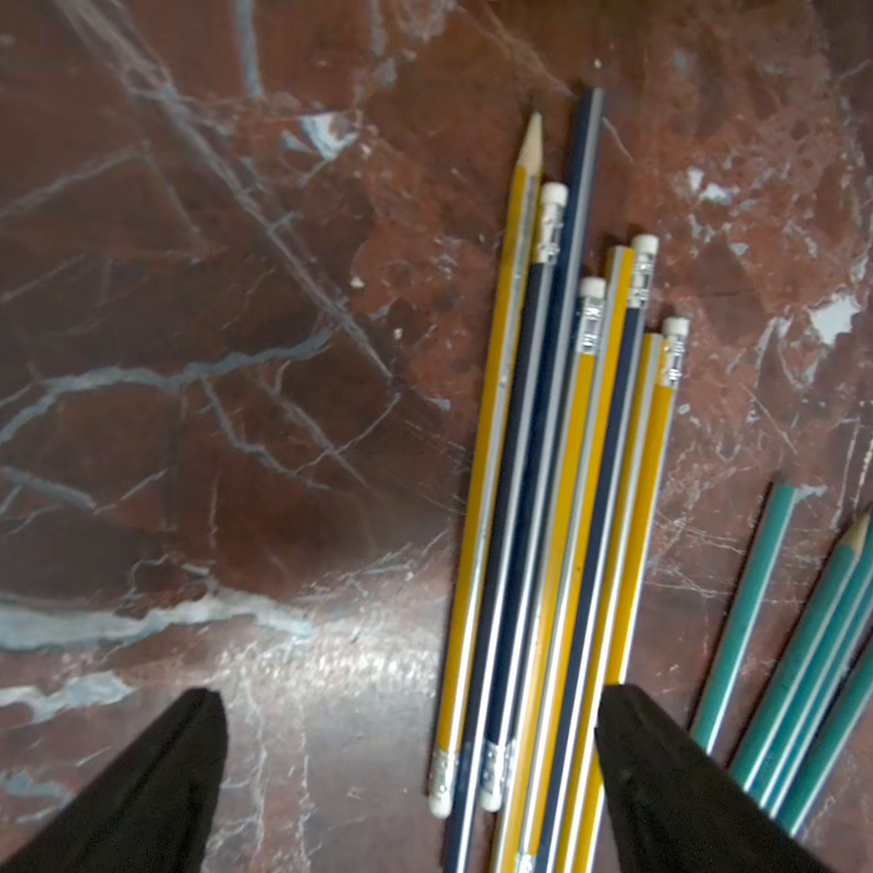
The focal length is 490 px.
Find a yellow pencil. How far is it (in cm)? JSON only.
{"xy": [531, 153], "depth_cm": 12.7}
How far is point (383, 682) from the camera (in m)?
0.137
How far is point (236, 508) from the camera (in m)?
0.121
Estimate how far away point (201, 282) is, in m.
0.114
